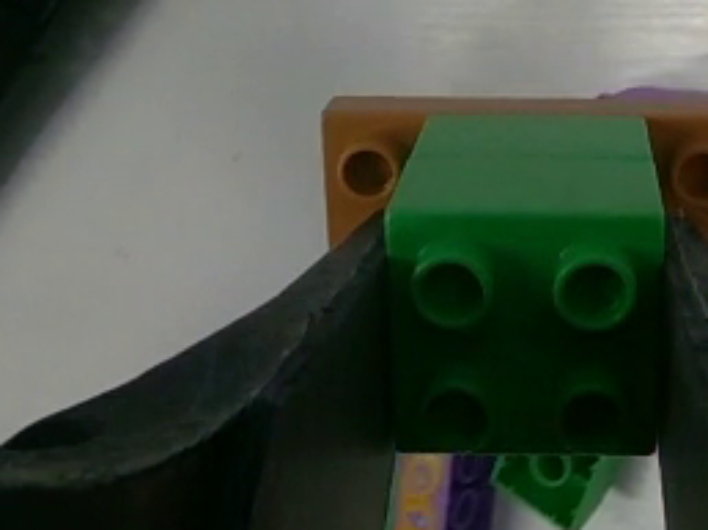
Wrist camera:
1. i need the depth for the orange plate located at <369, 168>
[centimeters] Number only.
16.2
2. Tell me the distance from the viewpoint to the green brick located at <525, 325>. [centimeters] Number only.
12.8
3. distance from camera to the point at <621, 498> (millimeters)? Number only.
345
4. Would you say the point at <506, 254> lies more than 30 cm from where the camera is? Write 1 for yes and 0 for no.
0
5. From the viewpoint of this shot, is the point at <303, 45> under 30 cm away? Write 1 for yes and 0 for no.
0
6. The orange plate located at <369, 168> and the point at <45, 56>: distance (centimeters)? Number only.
36.9
